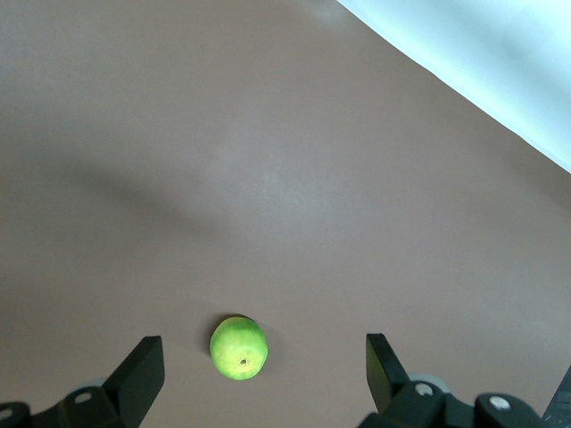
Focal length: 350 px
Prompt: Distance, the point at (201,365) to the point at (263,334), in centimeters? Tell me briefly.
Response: The point at (201,365) and the point at (263,334) are 11.0 centimeters apart.

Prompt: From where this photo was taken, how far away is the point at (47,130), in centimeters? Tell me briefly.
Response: Measured from the camera, the point at (47,130) is 42.9 centimeters away.

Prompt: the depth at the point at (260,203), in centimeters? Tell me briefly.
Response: In camera coordinates, the point at (260,203) has a depth of 49.2 centimeters.

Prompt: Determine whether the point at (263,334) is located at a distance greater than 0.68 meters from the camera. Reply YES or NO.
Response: NO

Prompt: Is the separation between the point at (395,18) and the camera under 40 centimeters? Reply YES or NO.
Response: NO

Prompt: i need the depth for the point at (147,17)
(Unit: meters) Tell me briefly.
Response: The point at (147,17) sits 0.436 meters from the camera.

